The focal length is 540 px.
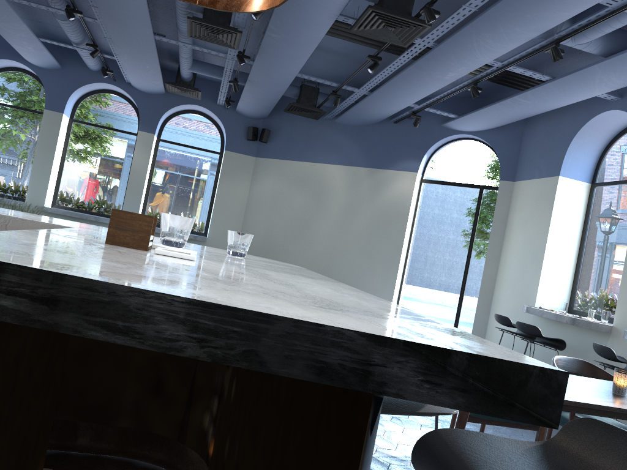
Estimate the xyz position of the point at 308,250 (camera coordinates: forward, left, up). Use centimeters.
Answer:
(950, 9, -27)

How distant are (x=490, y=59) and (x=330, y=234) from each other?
4.44 metres

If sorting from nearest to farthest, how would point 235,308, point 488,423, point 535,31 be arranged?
1. point 235,308
2. point 488,423
3. point 535,31

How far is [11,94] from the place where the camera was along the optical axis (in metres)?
9.89

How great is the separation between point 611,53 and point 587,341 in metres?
2.96

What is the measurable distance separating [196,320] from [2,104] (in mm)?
10638

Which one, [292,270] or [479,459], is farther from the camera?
[292,270]

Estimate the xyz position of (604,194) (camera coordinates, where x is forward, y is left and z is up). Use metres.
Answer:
(6.72, -3.60, 0.50)

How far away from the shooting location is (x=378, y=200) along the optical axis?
8911 mm

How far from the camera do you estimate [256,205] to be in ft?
33.6

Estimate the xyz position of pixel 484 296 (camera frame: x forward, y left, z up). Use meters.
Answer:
(7.83, -2.47, -0.89)

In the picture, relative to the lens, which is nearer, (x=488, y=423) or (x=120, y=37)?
(x=488, y=423)

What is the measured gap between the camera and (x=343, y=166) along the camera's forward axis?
9.33 metres

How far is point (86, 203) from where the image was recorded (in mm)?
10207

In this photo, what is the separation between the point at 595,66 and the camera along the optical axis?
17.2 feet

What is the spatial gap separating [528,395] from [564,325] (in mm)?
6058

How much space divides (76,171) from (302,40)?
6.15m

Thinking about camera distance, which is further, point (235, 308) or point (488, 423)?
point (488, 423)

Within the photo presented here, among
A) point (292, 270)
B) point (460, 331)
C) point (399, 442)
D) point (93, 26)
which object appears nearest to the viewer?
point (460, 331)

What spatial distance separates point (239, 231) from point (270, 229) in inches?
28.1

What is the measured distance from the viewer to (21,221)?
79.3 inches

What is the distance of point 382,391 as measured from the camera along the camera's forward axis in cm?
76

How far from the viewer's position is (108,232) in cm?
150
